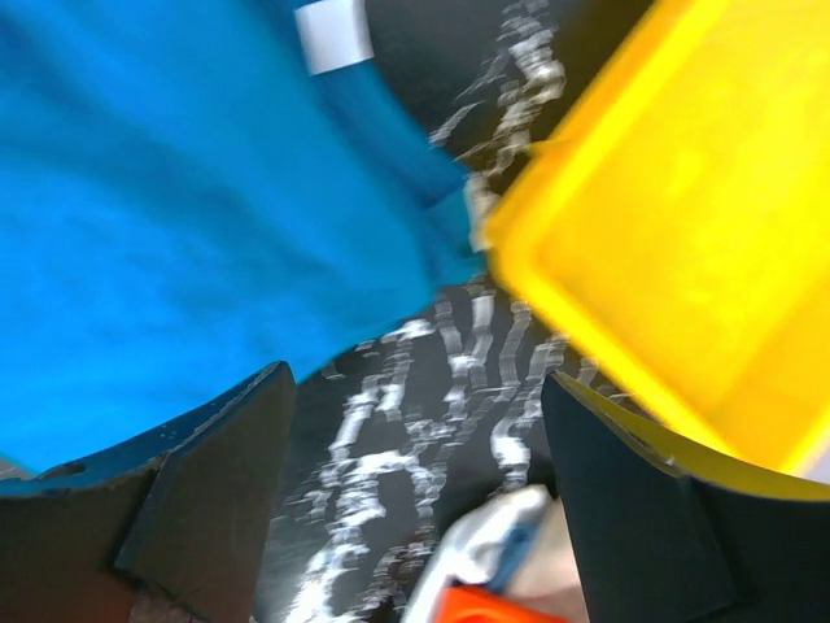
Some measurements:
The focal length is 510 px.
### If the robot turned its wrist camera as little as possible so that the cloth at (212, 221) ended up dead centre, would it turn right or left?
left

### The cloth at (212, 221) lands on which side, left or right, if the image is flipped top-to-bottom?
left

